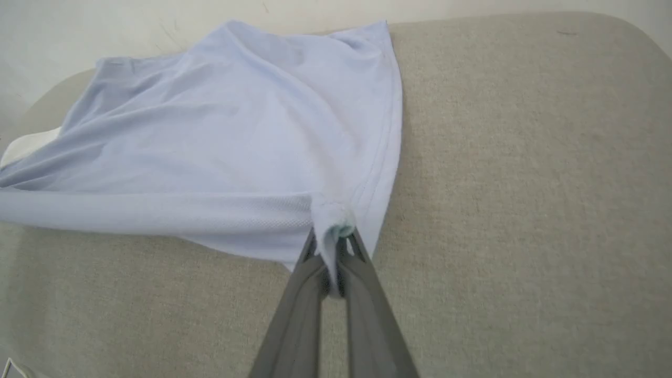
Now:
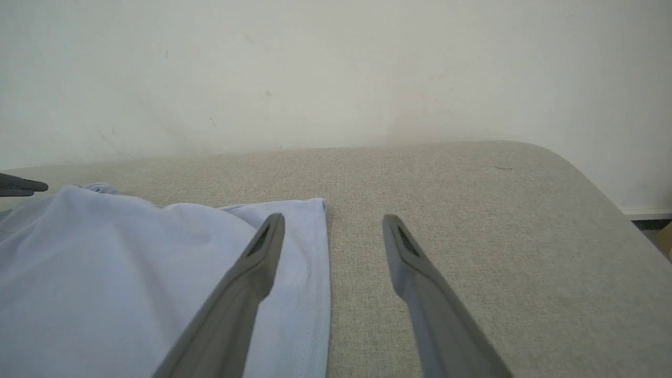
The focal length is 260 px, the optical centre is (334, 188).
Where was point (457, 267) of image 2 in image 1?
[500, 110]
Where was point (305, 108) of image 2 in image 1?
out of view
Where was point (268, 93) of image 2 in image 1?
out of view
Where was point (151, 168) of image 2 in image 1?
hidden
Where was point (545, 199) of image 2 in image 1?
[604, 60]
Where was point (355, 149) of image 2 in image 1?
[409, 21]
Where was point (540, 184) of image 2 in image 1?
[603, 48]
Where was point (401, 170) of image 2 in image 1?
[457, 36]
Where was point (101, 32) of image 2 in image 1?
out of view
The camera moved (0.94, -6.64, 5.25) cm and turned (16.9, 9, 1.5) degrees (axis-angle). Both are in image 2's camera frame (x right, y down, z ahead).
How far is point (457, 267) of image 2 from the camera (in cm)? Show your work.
Same point in image 1: (500, 110)
Lens distortion: small
Without the rotation = (500, 110) rotated by (-16.9, -9, -1.5) degrees = (441, 189)
Shift in y = 189 - 267 = -78 px
Pixels from centre = 189 - 188 = 1 px
Depth = (focal length * move down - pixels from centre * move ahead) / shift = (260 * (-6.64) - 1 * 5.25) / (-78) = (-1726.4 - 5.25) / (-78) = -1731.65 / (-78) = 22.2 cm
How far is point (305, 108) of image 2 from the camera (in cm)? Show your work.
Same point in image 1: out of view, so can't triangulate
Depth ≈ 47.5 cm
